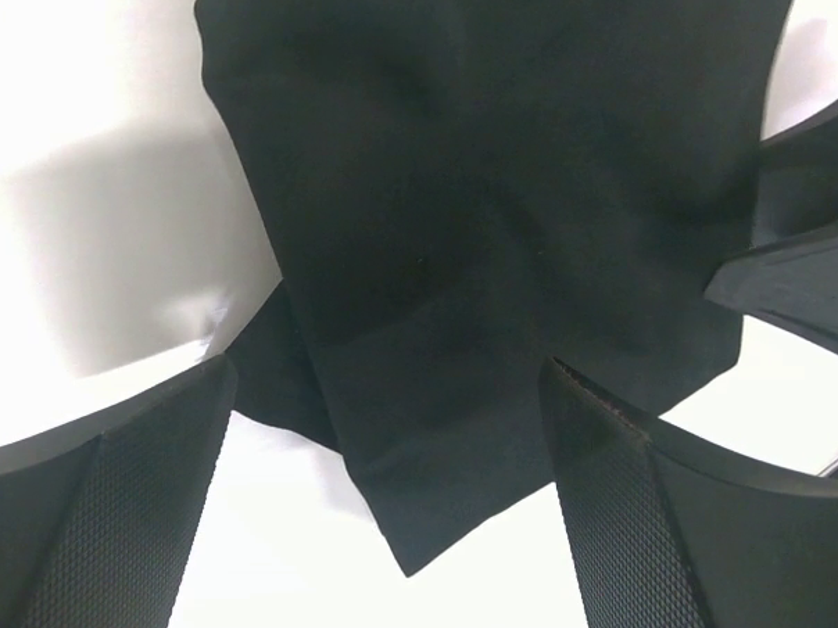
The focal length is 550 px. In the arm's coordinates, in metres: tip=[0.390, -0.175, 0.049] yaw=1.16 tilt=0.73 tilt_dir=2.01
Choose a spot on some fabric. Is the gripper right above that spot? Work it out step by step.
Fabric: pixel (498, 161)
Spot straight below the gripper: (351, 338)
Offset right in the picture ≈ 0.048 m
Offset up in the picture ≈ 0.050 m
Picture right, in the arm's axes = (cos(yaw), sin(yaw)) = (cos(1.16), sin(1.16)) = (0.399, 0.917)
Picture up, in the arm's axes = (-sin(yaw), cos(yaw)) = (-0.917, 0.399)
Move = offset right * picture right + offset up * picture up = 0.048 * (0.399, 0.917) + 0.050 * (-0.917, 0.399) = (-0.027, 0.064) m
New position = tip + move = (0.390, -0.175) + (-0.027, 0.064) = (0.363, -0.111) m
Length of the move = sqrt((-0.027)^2 + 0.064^2) = 0.069 m
Lined up (within 0.02 m)? 0.069 >= 0.02, so no
